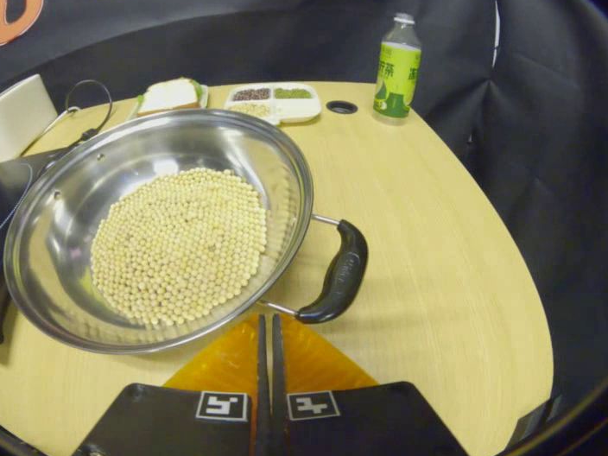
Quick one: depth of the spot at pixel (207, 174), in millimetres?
about 283 millimetres
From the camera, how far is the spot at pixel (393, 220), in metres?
about 0.29 metres
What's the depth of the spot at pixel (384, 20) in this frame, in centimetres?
about 52 centimetres
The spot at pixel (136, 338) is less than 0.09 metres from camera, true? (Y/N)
N
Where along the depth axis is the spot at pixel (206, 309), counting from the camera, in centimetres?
about 20 centimetres
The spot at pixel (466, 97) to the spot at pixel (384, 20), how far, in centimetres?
about 39 centimetres
